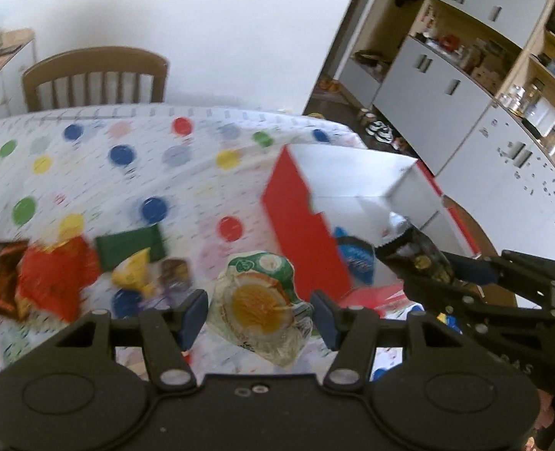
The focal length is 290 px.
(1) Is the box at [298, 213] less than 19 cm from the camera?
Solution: No
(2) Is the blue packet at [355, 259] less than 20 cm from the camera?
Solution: No
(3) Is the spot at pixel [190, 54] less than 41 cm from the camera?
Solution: No
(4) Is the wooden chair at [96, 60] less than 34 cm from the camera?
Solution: No
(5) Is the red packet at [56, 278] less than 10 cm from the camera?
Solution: No
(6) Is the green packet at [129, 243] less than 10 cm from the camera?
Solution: No
